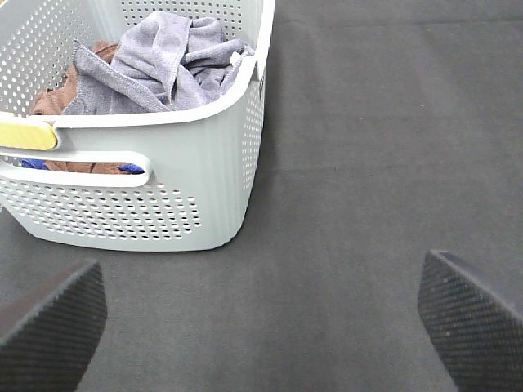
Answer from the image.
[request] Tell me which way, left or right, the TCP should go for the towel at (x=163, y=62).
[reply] left
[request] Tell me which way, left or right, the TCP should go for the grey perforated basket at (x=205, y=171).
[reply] left
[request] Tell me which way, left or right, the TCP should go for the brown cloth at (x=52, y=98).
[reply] left
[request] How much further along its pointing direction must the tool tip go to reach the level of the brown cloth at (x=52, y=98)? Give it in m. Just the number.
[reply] 0.357
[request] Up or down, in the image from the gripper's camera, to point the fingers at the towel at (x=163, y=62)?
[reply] up
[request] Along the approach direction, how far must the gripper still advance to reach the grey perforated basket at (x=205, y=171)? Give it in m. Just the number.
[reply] 0.184
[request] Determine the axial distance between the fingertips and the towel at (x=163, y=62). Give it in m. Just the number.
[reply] 0.379
